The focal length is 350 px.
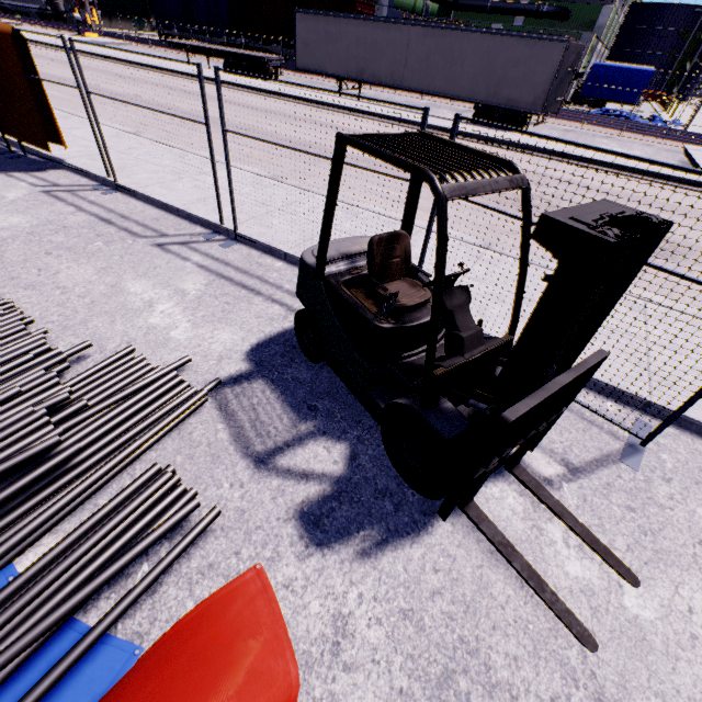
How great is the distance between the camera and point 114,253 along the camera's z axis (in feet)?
17.0

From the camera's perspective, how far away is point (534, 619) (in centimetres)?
230

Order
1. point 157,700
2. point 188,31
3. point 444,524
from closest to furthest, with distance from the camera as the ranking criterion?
1. point 157,700
2. point 444,524
3. point 188,31

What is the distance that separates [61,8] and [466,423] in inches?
2992

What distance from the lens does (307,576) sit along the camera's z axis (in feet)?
7.73

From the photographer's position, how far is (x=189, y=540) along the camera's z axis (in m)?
2.26

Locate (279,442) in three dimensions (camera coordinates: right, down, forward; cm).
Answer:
(-63, 81, 310)

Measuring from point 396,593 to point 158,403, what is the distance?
247 cm

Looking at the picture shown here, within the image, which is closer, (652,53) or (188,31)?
(188,31)

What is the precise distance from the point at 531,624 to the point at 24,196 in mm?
9343

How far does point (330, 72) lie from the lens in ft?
69.4

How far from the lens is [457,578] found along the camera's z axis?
2.43 m

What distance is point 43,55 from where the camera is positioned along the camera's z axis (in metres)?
23.1

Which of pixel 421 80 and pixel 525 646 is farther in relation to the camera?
pixel 421 80

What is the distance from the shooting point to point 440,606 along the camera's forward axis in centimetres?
230

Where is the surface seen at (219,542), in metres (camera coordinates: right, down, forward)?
(-0.92, 1.34, 2.46)

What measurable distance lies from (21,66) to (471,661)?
10509 millimetres

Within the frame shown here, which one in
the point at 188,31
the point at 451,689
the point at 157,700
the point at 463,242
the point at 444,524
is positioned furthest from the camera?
the point at 188,31

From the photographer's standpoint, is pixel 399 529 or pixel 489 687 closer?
pixel 489 687

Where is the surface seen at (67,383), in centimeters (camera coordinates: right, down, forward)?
(-258, 29, 319)

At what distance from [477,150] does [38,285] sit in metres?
5.25

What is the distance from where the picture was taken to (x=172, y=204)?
638 centimetres

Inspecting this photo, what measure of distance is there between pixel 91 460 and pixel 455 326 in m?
2.90
